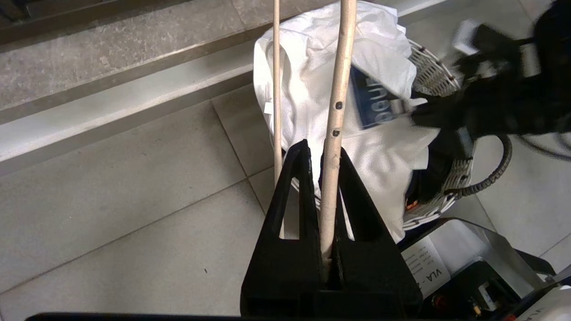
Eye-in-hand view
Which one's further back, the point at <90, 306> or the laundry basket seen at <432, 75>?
point at <90, 306>
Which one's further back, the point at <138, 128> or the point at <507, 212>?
point at <507, 212>
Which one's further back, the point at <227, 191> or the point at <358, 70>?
point at <227, 191>
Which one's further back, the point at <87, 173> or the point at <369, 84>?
point at <87, 173>
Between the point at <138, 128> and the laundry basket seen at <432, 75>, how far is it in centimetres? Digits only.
70.8
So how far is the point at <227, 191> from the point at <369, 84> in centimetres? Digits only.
49.0
